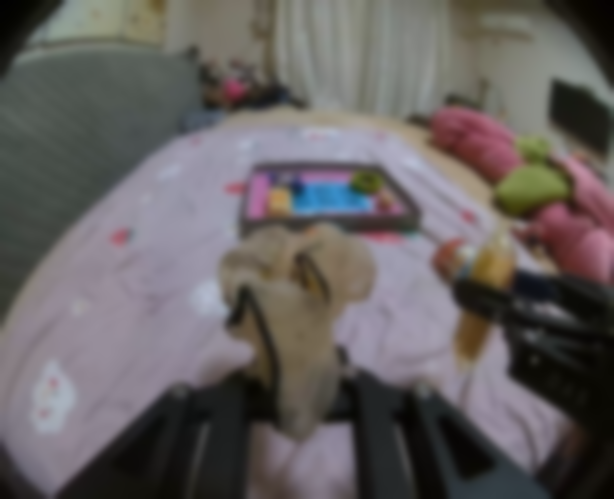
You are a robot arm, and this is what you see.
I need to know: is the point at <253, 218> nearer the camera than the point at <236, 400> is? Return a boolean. False
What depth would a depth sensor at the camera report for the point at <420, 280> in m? 0.283
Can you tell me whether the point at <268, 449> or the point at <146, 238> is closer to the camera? point at <268, 449>
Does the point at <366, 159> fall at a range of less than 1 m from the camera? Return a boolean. True
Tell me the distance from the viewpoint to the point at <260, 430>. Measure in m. 0.158
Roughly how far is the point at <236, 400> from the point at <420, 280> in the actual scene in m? 0.281
